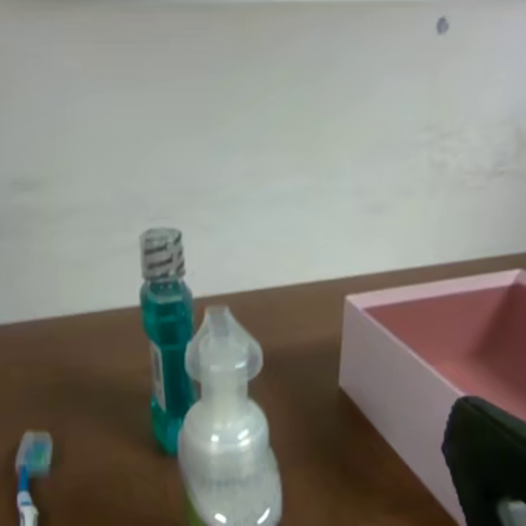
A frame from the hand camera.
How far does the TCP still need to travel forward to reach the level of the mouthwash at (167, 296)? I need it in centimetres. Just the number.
24.2
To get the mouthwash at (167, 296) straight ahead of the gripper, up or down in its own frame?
down
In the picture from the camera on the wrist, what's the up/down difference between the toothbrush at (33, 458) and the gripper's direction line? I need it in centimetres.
24.0 down
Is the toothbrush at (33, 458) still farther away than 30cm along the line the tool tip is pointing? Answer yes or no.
No
